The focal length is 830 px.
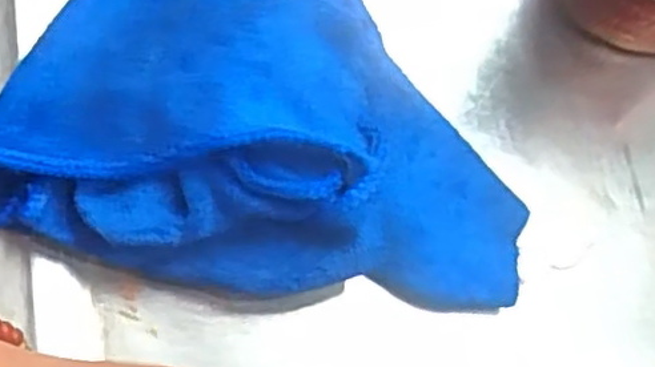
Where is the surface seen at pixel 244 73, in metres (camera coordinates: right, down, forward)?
(-0.025, -0.032, 0.243)

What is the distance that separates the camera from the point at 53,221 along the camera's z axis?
255mm

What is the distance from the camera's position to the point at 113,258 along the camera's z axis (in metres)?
0.262

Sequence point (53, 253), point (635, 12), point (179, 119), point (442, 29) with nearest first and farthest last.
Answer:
point (179, 119)
point (53, 253)
point (635, 12)
point (442, 29)

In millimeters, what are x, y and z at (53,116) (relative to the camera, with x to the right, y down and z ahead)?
(-88, -22, 257)

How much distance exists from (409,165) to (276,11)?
2.82 inches

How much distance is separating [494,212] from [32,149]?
0.155 meters

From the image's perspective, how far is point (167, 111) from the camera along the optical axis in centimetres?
24.4

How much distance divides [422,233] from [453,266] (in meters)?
0.015

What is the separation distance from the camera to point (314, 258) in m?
0.257

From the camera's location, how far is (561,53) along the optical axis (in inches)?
13.22

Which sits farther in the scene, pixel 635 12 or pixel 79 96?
pixel 635 12

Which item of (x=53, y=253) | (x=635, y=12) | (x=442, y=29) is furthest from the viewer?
(x=442, y=29)

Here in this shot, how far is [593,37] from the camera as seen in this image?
1.042 feet

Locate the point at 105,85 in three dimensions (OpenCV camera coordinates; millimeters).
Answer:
(-71, -31, 259)

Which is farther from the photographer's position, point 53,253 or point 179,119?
point 53,253

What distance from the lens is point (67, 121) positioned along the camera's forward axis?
0.838 ft

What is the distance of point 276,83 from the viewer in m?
0.246

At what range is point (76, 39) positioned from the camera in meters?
0.268

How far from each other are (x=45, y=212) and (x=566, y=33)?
202 millimetres

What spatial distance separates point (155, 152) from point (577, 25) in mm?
167

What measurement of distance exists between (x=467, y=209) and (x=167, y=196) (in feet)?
0.342
